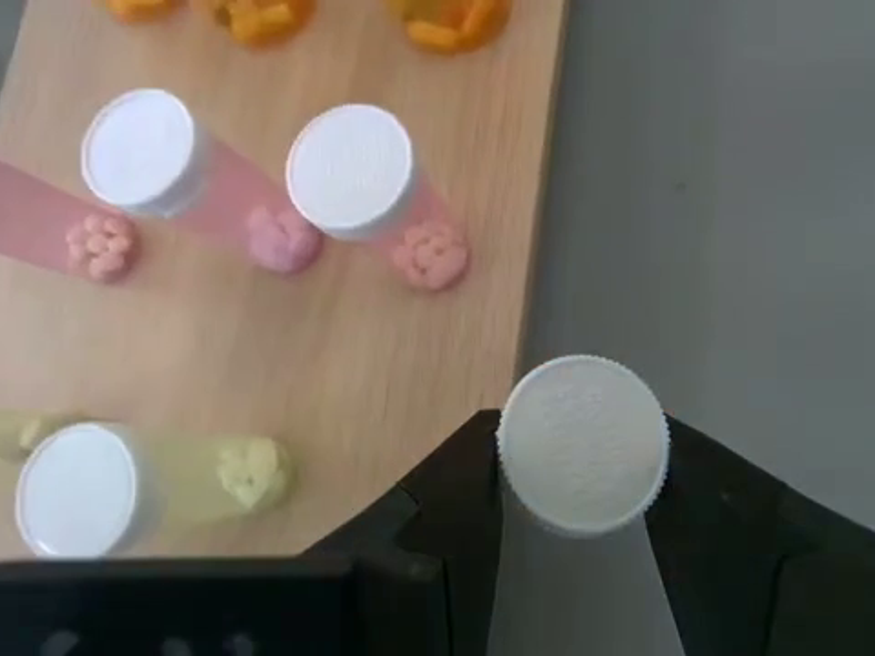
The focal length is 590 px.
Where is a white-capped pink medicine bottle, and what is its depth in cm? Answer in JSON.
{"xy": [163, 172], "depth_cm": 12.0}
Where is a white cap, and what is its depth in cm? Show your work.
Location: (350, 161)
Edges: (351, 104), (351, 239)
Size in the image = 239 − 104 = 135 px
Actual size ≈ 2.7 cm
Distance = focal length × actual size / size in the image = 590 × 2.7 / 135 = 11.8 cm
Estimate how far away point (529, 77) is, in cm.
17.9
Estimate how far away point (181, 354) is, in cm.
18.1
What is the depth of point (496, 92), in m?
0.18
